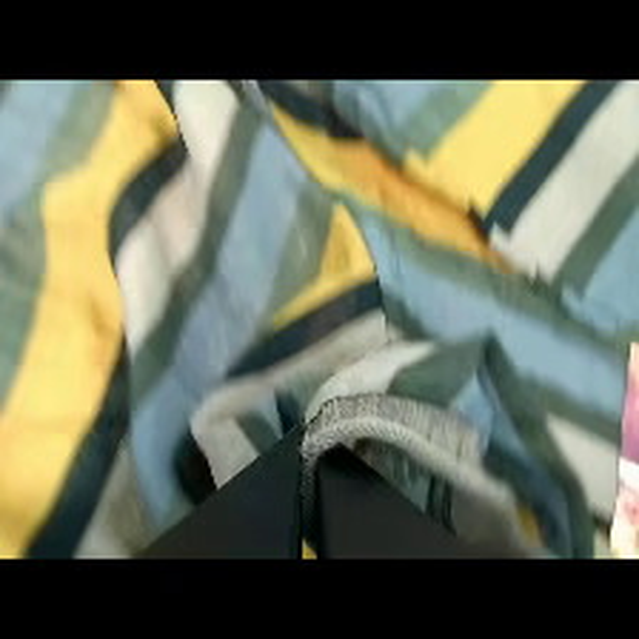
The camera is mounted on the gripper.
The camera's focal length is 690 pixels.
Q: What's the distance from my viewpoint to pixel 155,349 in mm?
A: 239 millimeters
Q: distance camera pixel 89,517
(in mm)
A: 218 millimeters
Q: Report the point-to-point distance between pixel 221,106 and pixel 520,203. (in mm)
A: 129 millimeters
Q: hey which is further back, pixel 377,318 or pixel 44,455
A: pixel 377,318
